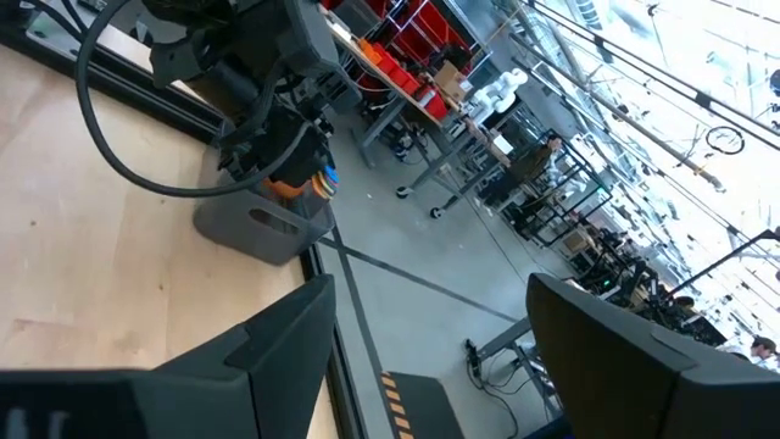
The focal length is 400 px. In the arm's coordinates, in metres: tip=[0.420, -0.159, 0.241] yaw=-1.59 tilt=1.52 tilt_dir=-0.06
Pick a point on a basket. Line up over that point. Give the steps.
Basket: pixel (262, 226)
Where the gripper would land: below the picture
Offset right in the picture ~ -0.032 m
Offset up in the picture ~ 0.285 m
Picture right, in the arm's axes = (cos(yaw), sin(yaw)) = (cos(-1.59), sin(-1.59)) = (-0.019, -1.000)
Picture up, in the arm's axes = (-sin(yaw), cos(yaw)) = (1.000, -0.019)
Move = offset right * picture right + offset up * picture up = -0.032 * (-0.019, -1.000) + 0.285 * (1.000, -0.019) = (0.286, 0.027) m
Target = tip + move = (0.420, -0.159) + (0.286, 0.027) = (0.706, -0.132) m
Length of the move = sqrt(0.286**2 + 0.027**2) = 0.287 m
Lined up already (within 0.02 m)? 0.287 >= 0.02, so no
